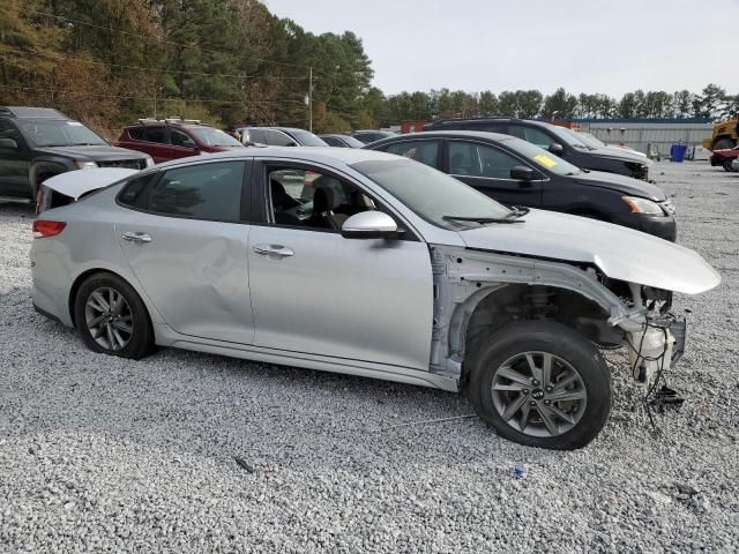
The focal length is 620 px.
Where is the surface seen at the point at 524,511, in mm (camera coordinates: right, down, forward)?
(709, 1073, 2834)

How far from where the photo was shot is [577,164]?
33.4ft

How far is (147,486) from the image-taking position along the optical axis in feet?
9.88

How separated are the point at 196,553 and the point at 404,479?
104 centimetres

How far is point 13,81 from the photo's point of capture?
3409 centimetres

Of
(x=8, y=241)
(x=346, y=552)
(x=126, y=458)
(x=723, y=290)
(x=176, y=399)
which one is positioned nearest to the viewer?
(x=346, y=552)

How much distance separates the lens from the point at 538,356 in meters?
3.35

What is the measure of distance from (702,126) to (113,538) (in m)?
73.8

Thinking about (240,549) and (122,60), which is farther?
(122,60)

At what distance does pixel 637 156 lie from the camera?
38.5 feet

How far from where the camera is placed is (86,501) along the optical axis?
289 centimetres

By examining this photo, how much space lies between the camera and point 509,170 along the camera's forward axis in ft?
24.5

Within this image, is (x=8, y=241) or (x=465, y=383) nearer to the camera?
(x=465, y=383)

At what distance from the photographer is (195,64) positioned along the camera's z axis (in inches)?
1988

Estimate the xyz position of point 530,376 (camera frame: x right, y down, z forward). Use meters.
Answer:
(0.88, 0.55, 3.39)

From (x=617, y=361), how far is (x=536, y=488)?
1.84 m

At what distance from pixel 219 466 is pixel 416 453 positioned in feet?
3.39

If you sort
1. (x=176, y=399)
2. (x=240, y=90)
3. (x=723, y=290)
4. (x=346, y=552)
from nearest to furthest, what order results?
1. (x=346, y=552)
2. (x=176, y=399)
3. (x=723, y=290)
4. (x=240, y=90)

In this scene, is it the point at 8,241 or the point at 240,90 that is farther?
the point at 240,90

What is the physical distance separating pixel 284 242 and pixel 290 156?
62 cm

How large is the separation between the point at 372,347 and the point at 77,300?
2.40 meters

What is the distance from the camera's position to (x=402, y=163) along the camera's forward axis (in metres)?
4.49

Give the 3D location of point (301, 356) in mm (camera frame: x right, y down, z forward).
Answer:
(-428, 501, 3934)
